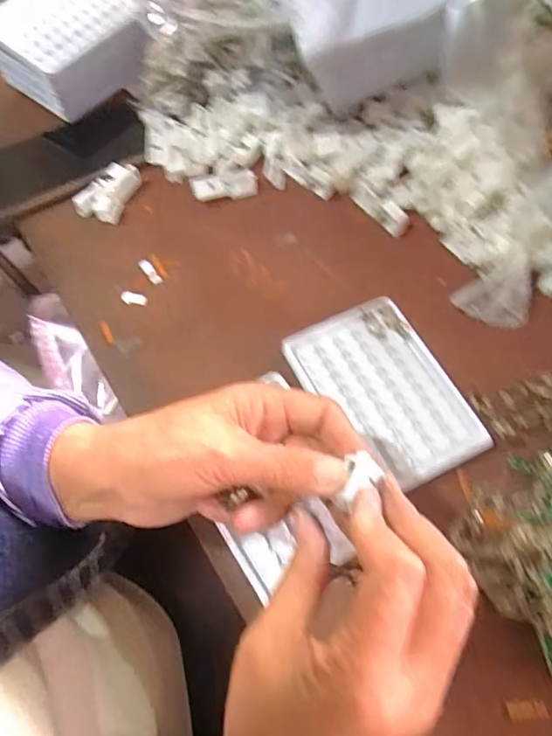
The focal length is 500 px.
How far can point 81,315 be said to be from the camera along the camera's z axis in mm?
400

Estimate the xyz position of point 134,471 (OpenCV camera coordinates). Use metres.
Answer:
(-0.069, 0.050, 0.243)

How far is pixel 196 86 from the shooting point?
0.478 metres

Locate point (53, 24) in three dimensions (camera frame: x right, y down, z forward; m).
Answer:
(-0.205, -0.317, 0.461)

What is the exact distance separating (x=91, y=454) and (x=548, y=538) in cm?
26.8

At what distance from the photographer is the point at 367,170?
0.450 m

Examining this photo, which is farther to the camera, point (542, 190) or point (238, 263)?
point (238, 263)

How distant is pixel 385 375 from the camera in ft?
1.193

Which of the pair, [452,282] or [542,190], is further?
[452,282]

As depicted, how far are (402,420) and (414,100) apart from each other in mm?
327

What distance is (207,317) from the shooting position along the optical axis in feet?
1.351

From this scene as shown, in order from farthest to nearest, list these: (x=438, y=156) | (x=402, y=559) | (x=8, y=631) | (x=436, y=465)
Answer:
1. (x=438, y=156)
2. (x=436, y=465)
3. (x=8, y=631)
4. (x=402, y=559)

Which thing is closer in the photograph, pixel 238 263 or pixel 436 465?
pixel 436 465

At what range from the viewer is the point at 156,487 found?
24.4 cm

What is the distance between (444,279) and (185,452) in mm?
281

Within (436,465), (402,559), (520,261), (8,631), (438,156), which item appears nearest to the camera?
(402,559)

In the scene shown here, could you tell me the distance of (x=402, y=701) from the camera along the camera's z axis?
0.178 meters

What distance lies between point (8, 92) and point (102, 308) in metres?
0.288

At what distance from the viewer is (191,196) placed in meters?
0.445

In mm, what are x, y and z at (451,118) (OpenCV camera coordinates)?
(157, -223, 446)

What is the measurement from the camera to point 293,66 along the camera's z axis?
499 mm

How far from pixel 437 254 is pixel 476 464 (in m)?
0.183

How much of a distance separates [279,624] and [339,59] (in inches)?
17.23
